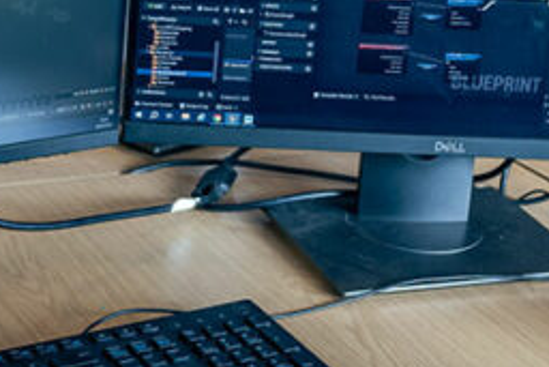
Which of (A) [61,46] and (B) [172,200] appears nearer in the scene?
(A) [61,46]

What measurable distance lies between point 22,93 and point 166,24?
15cm

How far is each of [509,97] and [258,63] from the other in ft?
0.84

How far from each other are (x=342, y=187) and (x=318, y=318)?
0.30 m

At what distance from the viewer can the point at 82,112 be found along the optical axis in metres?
1.34

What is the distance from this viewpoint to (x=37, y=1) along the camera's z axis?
1.26 m

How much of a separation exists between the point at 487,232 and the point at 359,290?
21 centimetres

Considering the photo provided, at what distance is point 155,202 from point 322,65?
0.88 ft

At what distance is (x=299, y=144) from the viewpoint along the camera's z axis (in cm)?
140

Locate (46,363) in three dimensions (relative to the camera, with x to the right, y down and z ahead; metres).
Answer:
(-0.18, 0.14, 1.15)

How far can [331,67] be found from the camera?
138 cm

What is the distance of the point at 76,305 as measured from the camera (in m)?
1.30

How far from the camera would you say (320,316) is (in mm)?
1330

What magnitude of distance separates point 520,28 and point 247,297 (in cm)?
37

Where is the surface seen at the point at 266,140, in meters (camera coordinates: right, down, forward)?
(-0.01, -0.04, 1.40)

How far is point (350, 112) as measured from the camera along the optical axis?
1.40m

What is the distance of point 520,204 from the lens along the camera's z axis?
5.30 feet

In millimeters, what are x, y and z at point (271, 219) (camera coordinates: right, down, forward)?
(-3, 38, 1513)

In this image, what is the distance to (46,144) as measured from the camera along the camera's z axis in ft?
4.32
